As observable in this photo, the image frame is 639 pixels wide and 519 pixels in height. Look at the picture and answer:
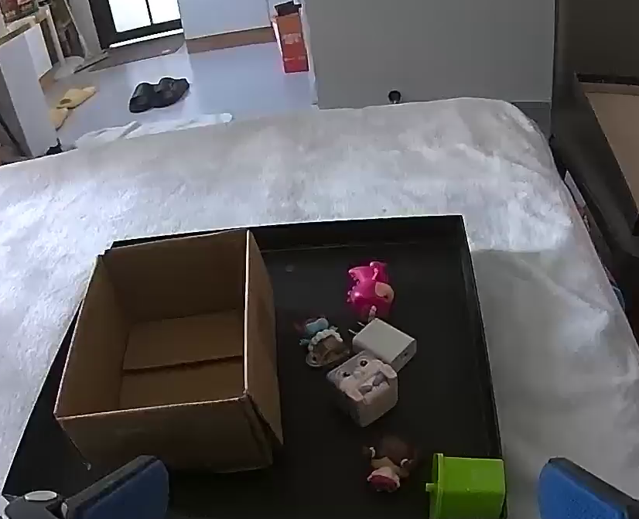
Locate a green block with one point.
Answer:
[469, 487]

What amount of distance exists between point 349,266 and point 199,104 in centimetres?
191.1

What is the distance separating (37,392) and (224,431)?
0.260m

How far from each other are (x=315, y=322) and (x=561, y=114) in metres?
0.614

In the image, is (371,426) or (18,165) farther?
(18,165)

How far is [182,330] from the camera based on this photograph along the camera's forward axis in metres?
0.547

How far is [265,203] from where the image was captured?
0.756 meters

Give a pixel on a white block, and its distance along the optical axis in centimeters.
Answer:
[384, 343], 49.2 centimeters

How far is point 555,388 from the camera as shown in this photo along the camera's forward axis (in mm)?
441

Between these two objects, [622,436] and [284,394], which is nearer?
[622,436]

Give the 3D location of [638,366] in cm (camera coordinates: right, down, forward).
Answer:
(27.9, 8.8, 44.3)

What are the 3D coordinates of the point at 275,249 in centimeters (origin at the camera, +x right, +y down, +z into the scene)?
(-4.9, -1.1, 63.6)

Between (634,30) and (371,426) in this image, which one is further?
(634,30)

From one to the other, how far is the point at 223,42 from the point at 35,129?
4.081ft

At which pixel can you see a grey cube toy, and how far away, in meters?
(364, 389), 0.435 meters

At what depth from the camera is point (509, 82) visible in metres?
1.799

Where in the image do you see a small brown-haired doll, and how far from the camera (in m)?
(391, 464), 0.394 m

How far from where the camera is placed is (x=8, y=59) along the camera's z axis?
179.6 cm

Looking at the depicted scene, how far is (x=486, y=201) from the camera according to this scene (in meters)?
0.676

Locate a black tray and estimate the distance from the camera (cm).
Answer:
(479, 354), 47.7 cm

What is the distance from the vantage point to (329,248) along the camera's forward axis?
24.70 inches

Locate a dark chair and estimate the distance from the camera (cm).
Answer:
(637,45), 86.2 cm

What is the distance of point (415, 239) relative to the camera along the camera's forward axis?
61.3 cm
